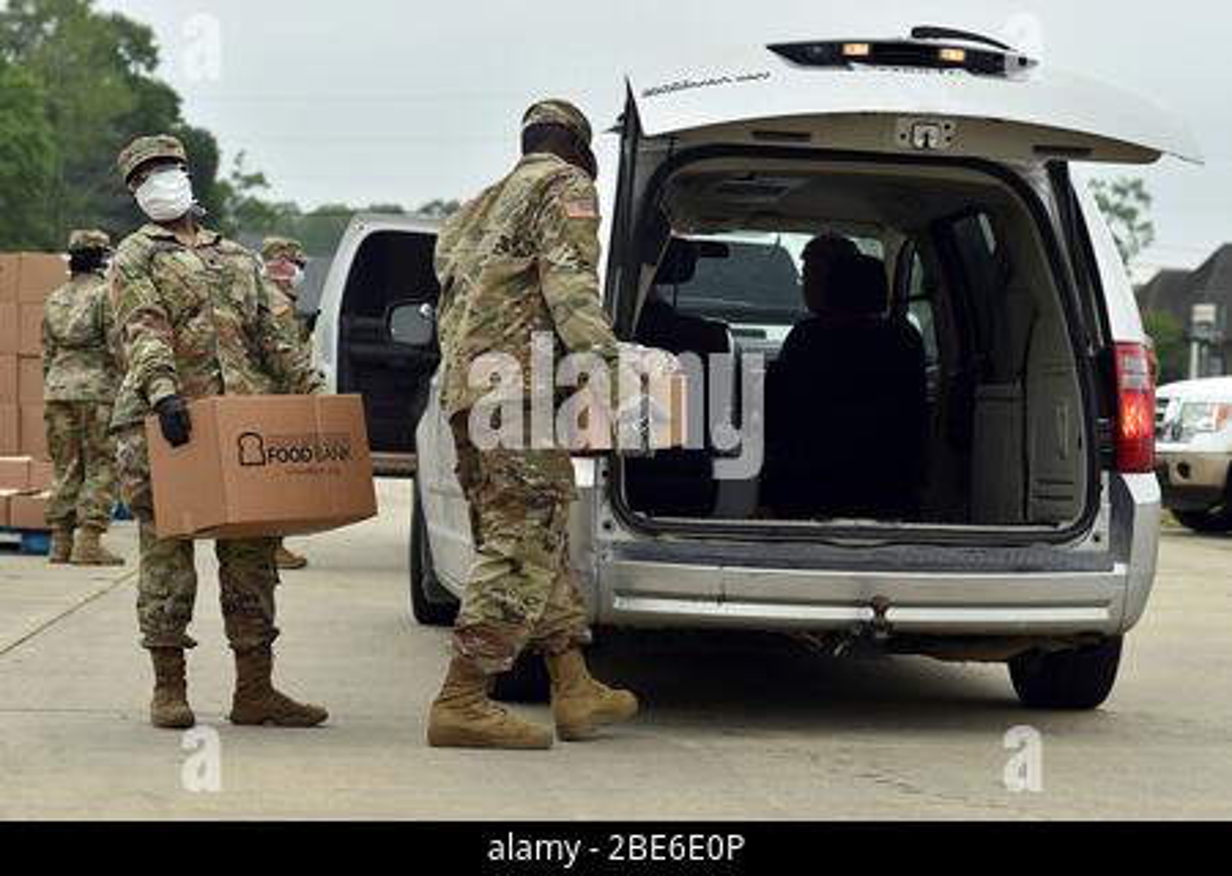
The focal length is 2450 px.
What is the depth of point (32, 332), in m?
17.562
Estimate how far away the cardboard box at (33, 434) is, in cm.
1779.7
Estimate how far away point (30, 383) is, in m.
17.672
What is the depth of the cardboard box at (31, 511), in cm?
1444.5
